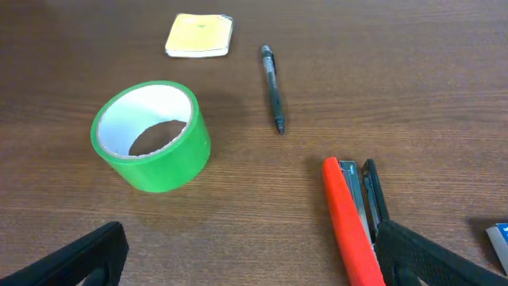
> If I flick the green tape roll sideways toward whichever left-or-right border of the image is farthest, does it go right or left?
right
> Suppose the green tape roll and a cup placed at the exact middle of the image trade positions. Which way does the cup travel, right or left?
left
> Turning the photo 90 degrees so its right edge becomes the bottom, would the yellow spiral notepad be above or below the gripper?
above
